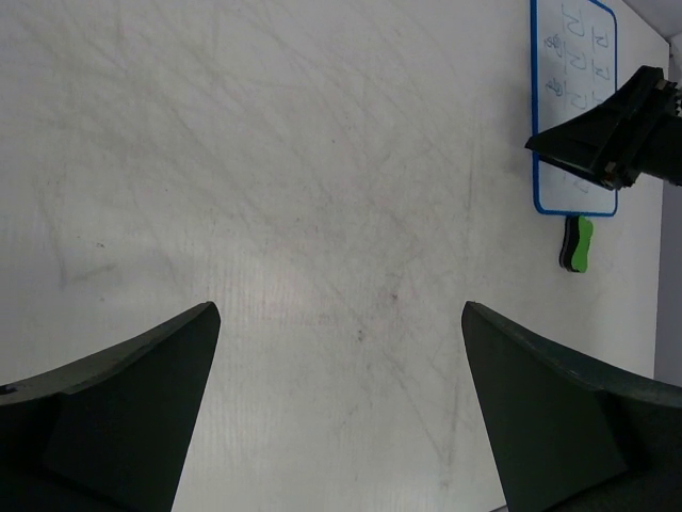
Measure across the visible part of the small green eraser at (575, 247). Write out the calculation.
True size ~ 7.2 cm
Edges: (572, 271), (580, 217)
Apparent size = sqrt((580 - 572)**2 + (271 - 217)**2) = 55 px
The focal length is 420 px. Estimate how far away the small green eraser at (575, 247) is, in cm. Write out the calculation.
Distance from the camera = focal length * true size / apparent size = 420 * 7.2 / 55 = 55.0 cm
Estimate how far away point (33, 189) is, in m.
0.241
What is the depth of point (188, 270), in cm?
28.7
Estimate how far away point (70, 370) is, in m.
0.088
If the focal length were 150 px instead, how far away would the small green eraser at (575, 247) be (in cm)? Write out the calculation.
Distance from the camera = focal length * true size / apparent size = 150 * 7.2 / 55 = 19.6 cm
